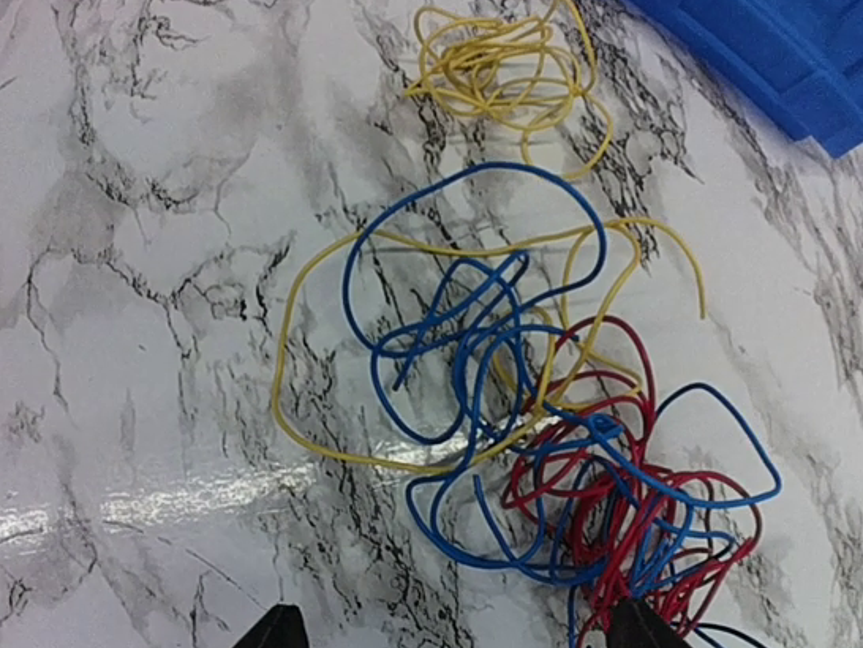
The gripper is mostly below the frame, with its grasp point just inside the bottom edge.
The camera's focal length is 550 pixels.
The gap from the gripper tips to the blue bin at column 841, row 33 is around 40.7 cm.
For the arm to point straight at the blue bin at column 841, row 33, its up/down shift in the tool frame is 17.1 cm up.
